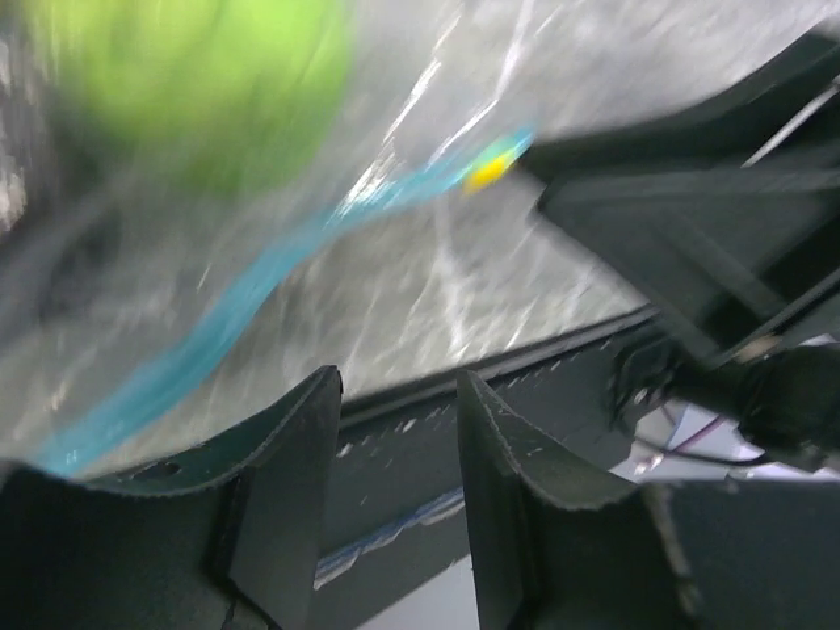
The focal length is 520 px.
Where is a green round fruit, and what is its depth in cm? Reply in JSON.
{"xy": [226, 88], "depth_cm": 16.9}
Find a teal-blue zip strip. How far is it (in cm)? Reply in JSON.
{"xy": [164, 379], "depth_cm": 18.4}
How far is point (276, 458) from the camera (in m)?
0.084
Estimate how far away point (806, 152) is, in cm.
14.7
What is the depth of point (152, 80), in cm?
15.5
